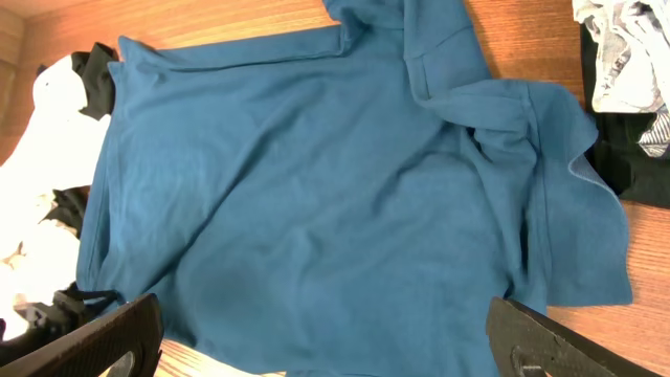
Prompt: Is the whole shirt @ <314, 189> less than 6 in from where the fingers end?
Response: no

